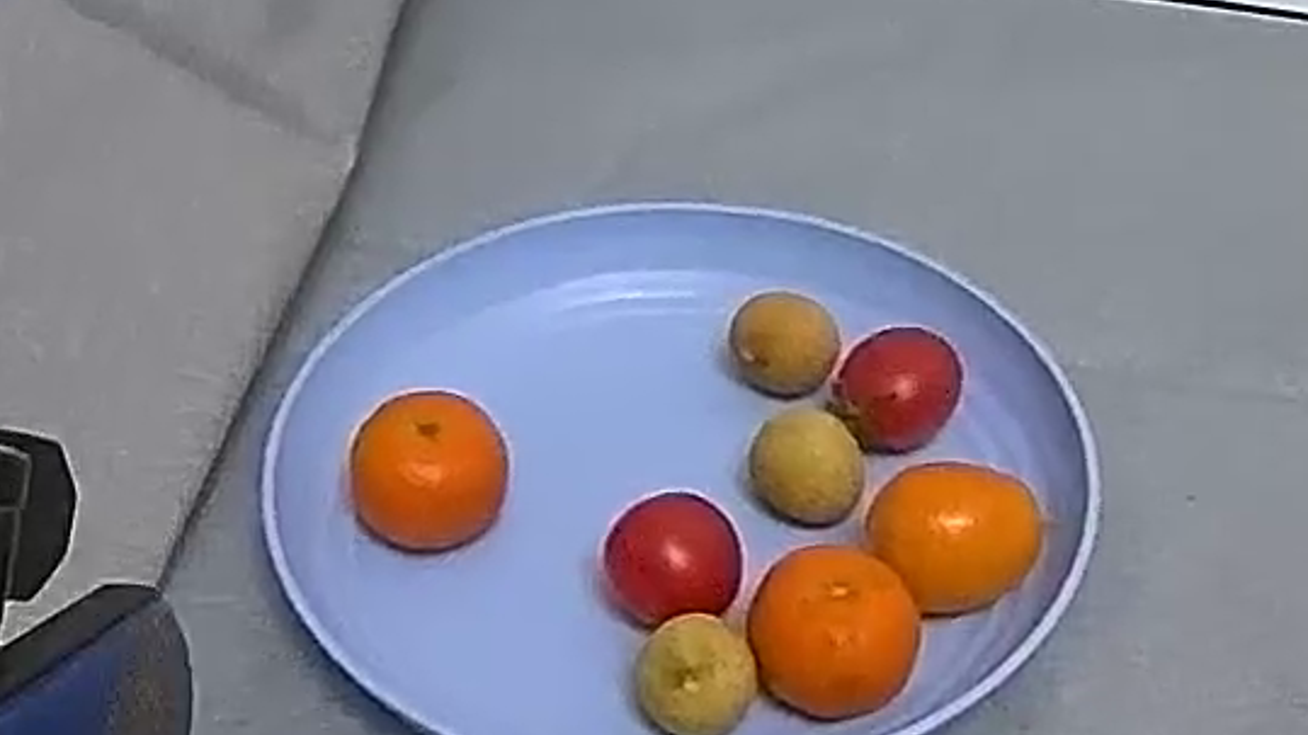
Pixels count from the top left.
> If the picture were gradually cropped from its right side, which of the tangerine at pixel (425, 457) or the oval orange fruit at pixel (828, 631) would survive longer?
A. the oval orange fruit
B. the tangerine
B
> If you crop this photo from the top edge downward, is the tangerine at pixel (425, 457) the last of the two to be cut away, compared with the oval orange fruit at pixel (828, 631)?
A. yes
B. no
B
